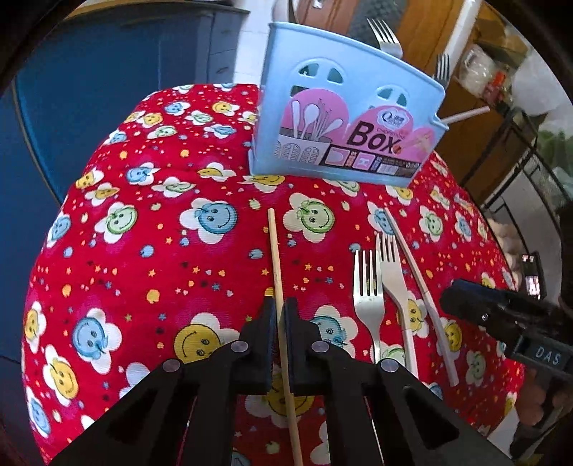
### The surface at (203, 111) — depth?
About 25.6 centimeters.

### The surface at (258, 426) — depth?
About 8.9 centimeters.

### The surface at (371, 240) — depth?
About 16.9 centimeters.

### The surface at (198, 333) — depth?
About 11.1 centimeters.

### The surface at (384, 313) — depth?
About 14.0 centimeters.

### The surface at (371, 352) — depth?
About 12.2 centimeters.

